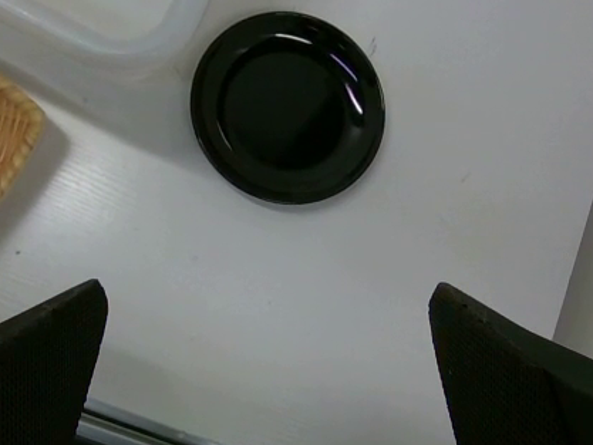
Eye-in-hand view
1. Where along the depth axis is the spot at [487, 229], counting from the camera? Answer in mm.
460
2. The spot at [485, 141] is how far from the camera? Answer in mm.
467
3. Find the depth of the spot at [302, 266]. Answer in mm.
428
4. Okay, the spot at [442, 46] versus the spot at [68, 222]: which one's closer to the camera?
spot at [68, 222]
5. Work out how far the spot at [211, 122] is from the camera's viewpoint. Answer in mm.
403
